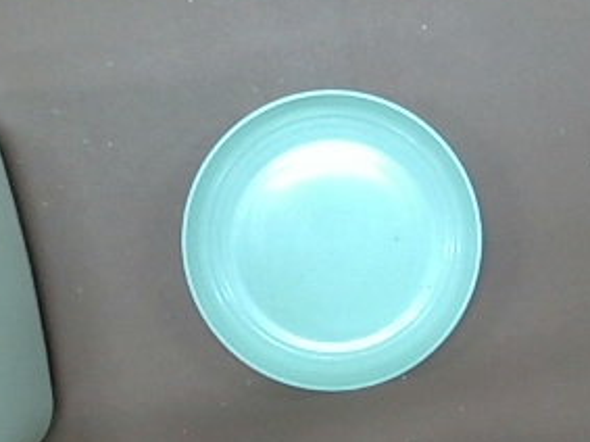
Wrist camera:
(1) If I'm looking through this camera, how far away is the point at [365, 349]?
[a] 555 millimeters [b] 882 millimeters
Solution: a
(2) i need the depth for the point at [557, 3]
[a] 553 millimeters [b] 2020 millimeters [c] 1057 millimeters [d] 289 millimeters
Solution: a
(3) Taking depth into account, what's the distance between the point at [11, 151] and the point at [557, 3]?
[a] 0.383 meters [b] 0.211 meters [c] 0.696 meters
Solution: a
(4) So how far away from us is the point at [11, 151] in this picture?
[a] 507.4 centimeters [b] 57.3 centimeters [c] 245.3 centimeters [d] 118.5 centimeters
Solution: b
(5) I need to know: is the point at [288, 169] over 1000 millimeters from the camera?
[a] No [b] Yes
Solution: a
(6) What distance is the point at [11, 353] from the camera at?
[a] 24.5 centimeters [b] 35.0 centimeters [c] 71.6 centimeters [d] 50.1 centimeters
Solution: d
